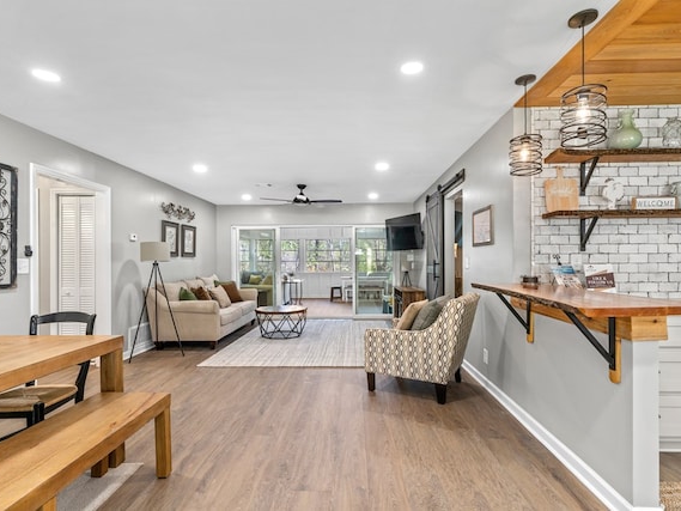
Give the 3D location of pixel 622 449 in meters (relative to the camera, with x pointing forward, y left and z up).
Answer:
(1.68, -1.32, -0.91)

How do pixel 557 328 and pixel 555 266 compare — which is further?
pixel 555 266

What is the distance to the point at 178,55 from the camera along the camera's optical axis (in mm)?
2134

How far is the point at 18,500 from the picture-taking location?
1.17m

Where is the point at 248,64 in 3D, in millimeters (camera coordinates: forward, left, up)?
(2228, 557, 1163)

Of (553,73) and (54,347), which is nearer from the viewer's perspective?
(54,347)

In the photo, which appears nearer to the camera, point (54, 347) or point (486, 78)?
point (54, 347)

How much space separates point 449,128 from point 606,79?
47.6 inches

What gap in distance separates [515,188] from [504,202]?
21 centimetres

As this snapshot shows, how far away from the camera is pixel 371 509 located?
70.3 inches

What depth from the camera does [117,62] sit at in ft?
7.27

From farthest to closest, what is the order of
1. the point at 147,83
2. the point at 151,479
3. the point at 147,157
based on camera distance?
1. the point at 147,157
2. the point at 147,83
3. the point at 151,479

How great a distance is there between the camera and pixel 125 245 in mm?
4688

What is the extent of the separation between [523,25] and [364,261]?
19.5 feet

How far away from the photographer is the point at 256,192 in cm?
629

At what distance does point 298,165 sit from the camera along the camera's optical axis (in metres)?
4.60

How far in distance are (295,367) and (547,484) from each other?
2.72m

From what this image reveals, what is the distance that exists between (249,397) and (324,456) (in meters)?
1.22

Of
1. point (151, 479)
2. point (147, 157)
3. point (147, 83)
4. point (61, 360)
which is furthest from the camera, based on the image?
point (147, 157)

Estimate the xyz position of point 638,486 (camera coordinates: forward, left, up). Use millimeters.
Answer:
(1617, -1338, -1036)

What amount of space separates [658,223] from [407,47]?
7.33 feet

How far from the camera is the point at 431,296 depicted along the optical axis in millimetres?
5518

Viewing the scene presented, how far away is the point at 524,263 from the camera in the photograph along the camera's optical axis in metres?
2.79
